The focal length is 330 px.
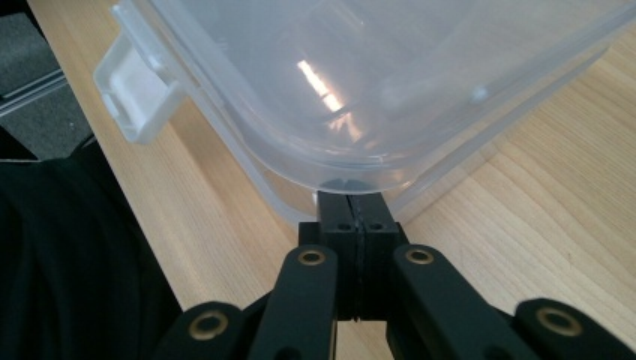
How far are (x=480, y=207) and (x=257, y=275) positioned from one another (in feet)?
0.52

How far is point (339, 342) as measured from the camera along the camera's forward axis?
0.642ft

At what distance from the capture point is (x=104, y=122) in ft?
0.91

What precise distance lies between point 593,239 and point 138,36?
30.0cm

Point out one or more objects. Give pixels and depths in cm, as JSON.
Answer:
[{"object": "latch", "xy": [137, 83], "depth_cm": 19.9}]

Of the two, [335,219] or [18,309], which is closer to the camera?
[335,219]

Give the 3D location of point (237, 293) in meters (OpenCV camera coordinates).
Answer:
(-0.052, 0.073, 0.211)

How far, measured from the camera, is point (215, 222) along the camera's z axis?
233mm

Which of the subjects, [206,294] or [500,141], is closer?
[206,294]

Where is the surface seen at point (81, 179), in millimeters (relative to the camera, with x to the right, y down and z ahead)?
(-241, -1, 331)

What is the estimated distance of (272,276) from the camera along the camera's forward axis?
0.701 ft

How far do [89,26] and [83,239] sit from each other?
0.22 metres

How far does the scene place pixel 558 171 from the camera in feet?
0.76

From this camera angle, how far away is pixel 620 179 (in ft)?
0.74

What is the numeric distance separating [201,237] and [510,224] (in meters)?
0.21

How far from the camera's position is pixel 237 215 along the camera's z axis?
234 millimetres

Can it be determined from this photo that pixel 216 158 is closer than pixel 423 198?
No

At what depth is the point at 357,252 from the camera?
3.16 inches
